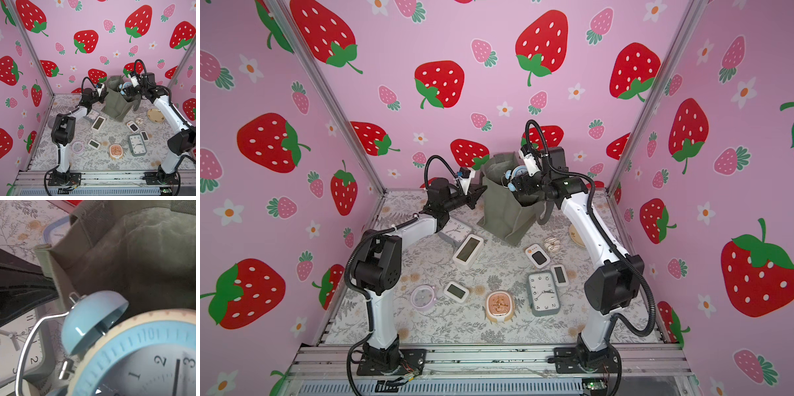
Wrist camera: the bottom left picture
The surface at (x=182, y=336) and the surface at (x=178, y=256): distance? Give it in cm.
23.2cm.

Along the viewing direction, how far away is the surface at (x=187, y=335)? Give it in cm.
7.5cm.

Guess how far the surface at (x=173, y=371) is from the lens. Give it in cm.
7.8cm.

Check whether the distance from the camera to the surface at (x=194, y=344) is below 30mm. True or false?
False.

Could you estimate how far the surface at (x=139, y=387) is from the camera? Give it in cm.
8.3cm.

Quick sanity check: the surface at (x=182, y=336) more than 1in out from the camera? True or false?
True.

